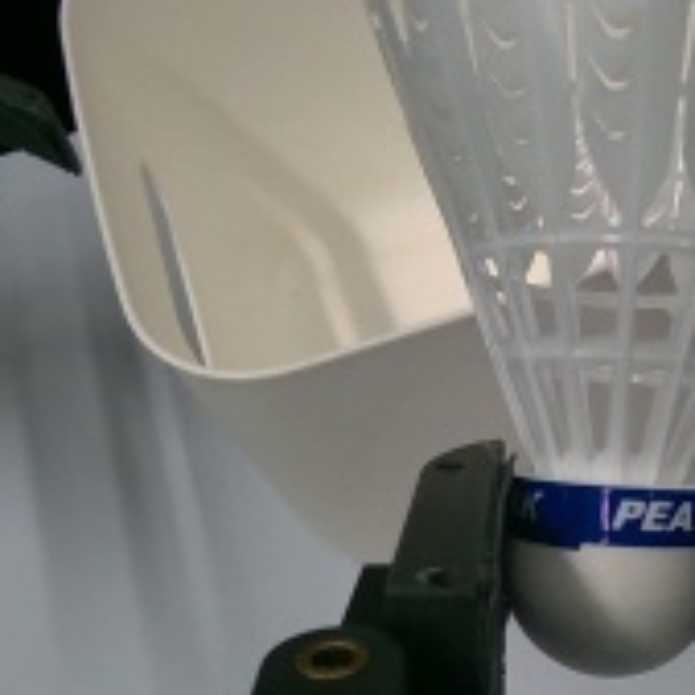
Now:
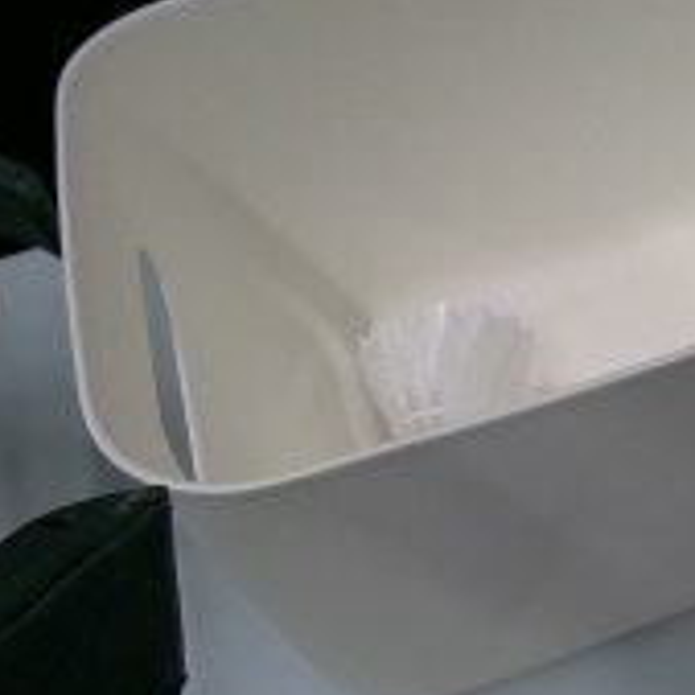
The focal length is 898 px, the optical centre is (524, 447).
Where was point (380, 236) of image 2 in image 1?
[351, 144]
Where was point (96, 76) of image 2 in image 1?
[93, 1]
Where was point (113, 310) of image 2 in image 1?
[131, 220]
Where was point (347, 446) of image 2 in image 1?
[327, 335]
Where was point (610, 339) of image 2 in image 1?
hidden
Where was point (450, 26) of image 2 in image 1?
out of view
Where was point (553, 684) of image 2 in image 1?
hidden
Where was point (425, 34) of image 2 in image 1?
out of view
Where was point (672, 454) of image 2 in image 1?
hidden
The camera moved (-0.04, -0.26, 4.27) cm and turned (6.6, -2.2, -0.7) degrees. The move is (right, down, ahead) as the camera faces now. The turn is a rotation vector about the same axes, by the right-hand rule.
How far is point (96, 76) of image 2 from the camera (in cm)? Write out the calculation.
In image 1: (93, 1)
Lens distortion: small
With the camera's turn undone = (93, 1) rotated by (-6.6, 2.2, 0.7) degrees = (159, 125)
Parallax in x = 159 - 96 = 63 px
Pixels from centre = 159 - 524 = -365 px
Depth = (focal length * move right - pixels from centre * move ahead) / parallax = (898 * (-0.04) - (-365) * 4.27) / 63 = (-35.92 - (-1558.55)) / 63 = 1522.63 / 63 = 24.2 cm
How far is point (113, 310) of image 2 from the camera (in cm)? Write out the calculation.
In image 1: (131, 220)
Lens distortion: small
With the camera's turn undone = (131, 220) rotated by (-6.6, 2.2, 0.7) degrees = (182, 326)
Parallax in x = 182 - 113 = 69 px
Pixels from centre = 182 - 524 = -342 px
Depth = (focal length * move right - pixels from centre * move ahead) / parallax = (898 * (-0.04) - (-342) * 4.27) / 69 = (-35.92 - (-1460.34)) / 69 = 1424.42 / 69 = 20.6 cm
